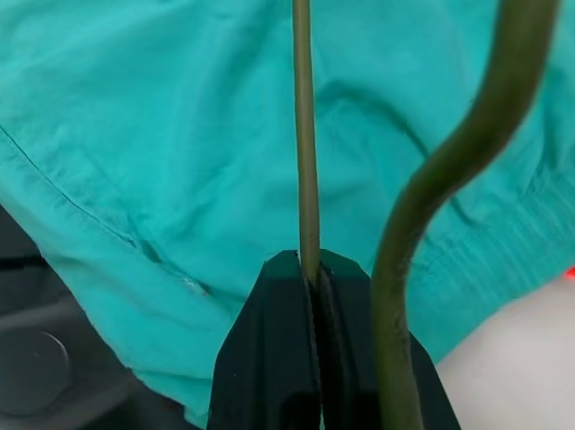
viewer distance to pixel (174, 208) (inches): 6
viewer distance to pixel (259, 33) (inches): 7
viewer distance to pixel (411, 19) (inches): 7
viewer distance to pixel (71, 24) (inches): 7
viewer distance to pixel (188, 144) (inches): 6
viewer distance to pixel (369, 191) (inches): 6
